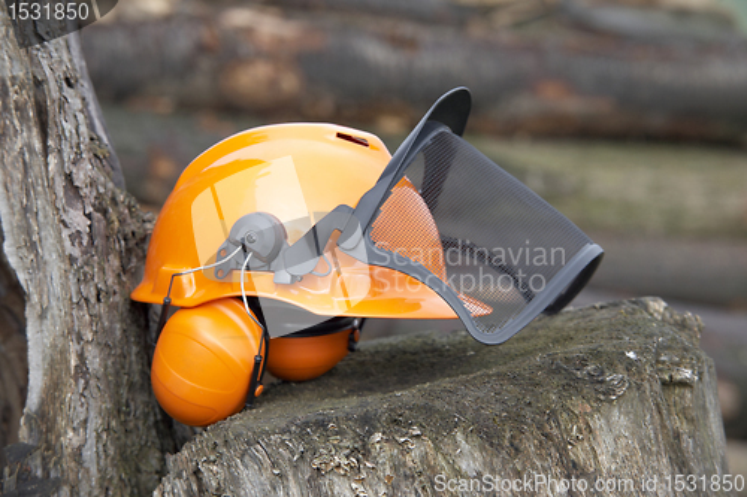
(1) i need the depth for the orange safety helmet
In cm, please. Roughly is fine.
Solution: Approximately 72 cm
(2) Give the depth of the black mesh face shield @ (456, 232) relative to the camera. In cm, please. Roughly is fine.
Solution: Approximately 76 cm
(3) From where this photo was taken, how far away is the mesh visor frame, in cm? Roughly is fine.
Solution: Approximately 69 cm
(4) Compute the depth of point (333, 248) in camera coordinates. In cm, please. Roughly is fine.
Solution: Approximately 72 cm
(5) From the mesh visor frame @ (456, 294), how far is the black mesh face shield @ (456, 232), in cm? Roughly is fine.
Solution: Approximately 9 cm
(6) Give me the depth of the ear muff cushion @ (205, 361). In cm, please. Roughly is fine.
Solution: Approximately 69 cm
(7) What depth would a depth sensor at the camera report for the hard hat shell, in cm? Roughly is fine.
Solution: Approximately 70 cm
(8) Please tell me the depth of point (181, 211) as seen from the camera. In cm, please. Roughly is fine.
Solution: Approximately 74 cm
